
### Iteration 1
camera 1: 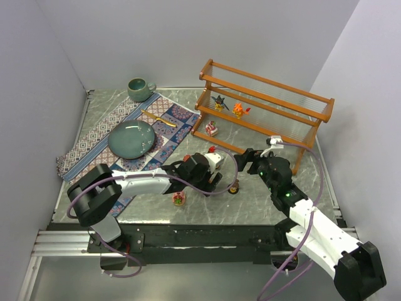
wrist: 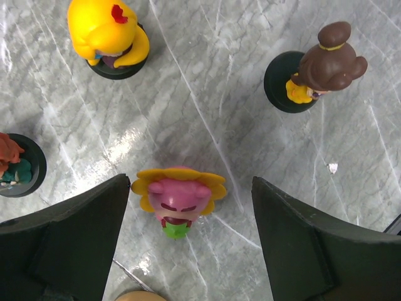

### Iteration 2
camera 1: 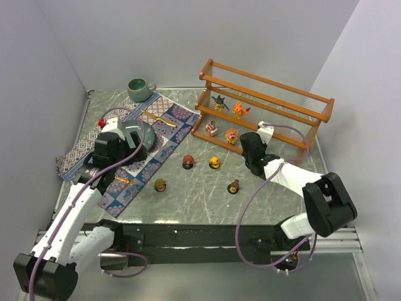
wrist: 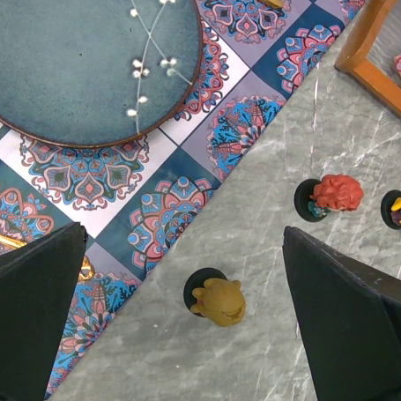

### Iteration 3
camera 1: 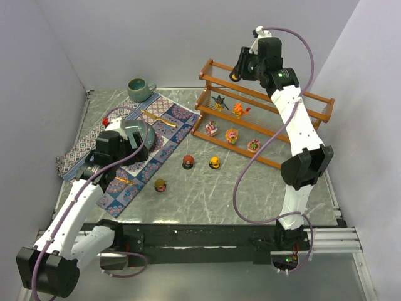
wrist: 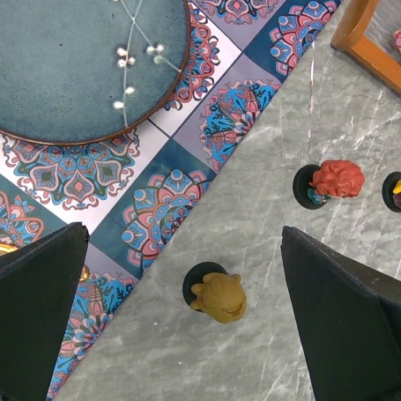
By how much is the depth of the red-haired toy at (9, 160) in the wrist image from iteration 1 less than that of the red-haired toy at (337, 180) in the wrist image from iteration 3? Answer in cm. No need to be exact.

16 cm

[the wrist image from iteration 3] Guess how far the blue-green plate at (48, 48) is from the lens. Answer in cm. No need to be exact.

28 cm

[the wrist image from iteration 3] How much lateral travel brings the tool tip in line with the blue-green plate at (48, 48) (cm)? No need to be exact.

12 cm to the left

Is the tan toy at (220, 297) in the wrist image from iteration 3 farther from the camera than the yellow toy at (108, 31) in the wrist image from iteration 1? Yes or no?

yes

